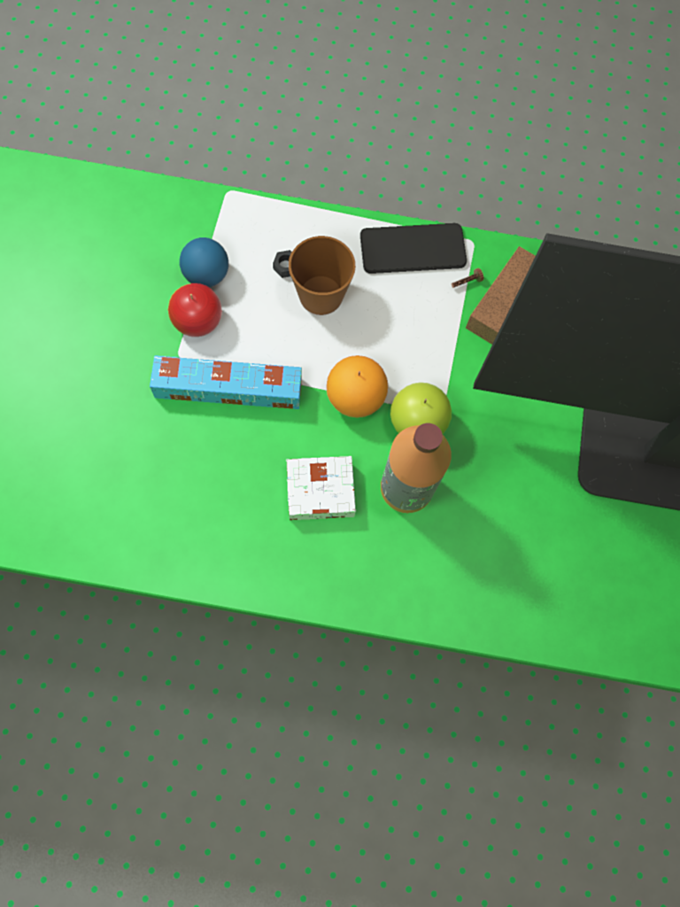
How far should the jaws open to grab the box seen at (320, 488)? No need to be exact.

About 8 cm.

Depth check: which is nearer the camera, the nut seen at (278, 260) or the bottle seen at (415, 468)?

The bottle.

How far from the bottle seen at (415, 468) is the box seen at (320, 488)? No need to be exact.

About 17 cm.

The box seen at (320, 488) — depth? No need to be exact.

About 107 cm.

